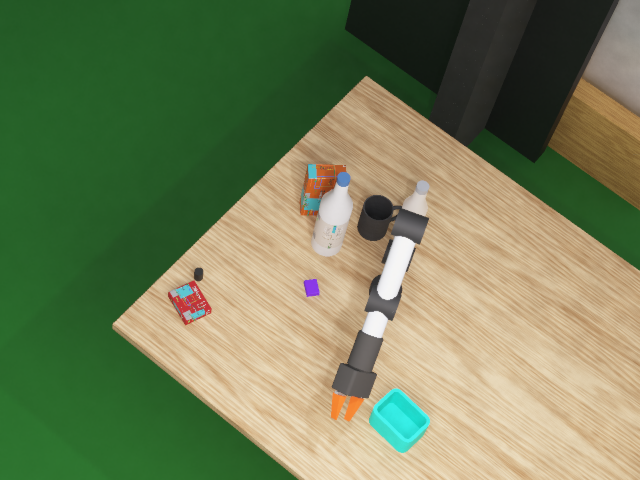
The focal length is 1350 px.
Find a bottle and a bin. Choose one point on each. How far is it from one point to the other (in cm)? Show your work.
Bottle: pixel (333, 218), depth ≈ 312.1 cm
Bin: pixel (399, 420), depth ≈ 308.5 cm
Difference across the image ≈ 48.8 cm
Depth difference = 312.1 - 308.5 = 3.6 cm
Distance = √(difference across the image² + depth difference²) = √(48.8² + 3.6²) = 48.9 cm
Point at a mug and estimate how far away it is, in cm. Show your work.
Pixel: (376, 217)
Edge pixels: (366, 238), (386, 197)
Size in the image = √((386 - 366)² + (238 - 197)²) = 46 px
Real size ≈ 11.3 cm
Distance = focal length × real size / size in the image = 1350 × 11.3 / 46 = 331.6 cm
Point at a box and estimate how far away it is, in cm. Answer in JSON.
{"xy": [317, 186], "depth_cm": 321.0}
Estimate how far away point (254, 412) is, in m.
3.052
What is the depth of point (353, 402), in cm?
286.0
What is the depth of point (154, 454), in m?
3.870
